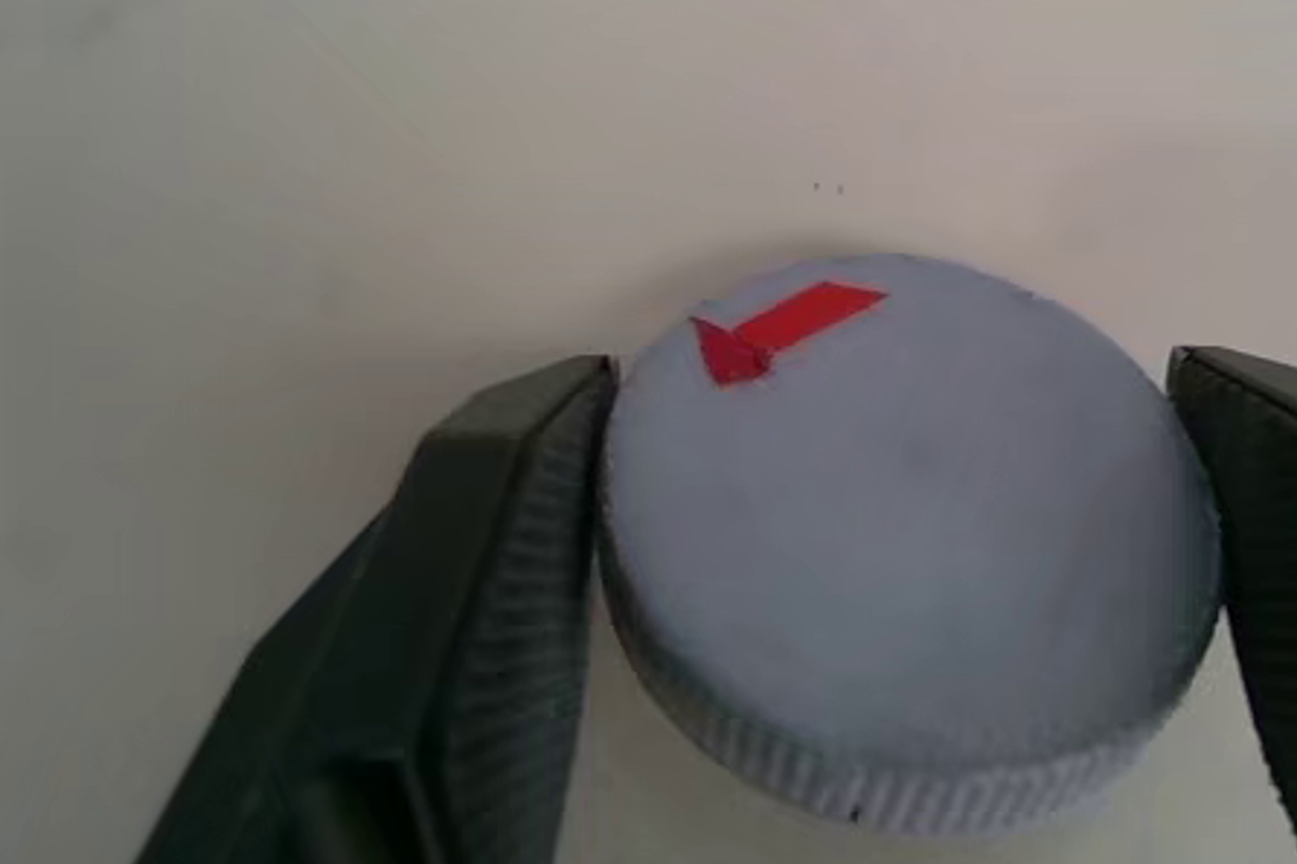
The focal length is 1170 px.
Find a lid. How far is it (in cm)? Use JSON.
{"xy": [905, 536], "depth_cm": 8.4}
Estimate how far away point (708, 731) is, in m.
0.078
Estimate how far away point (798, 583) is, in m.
0.081
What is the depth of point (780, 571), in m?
0.081
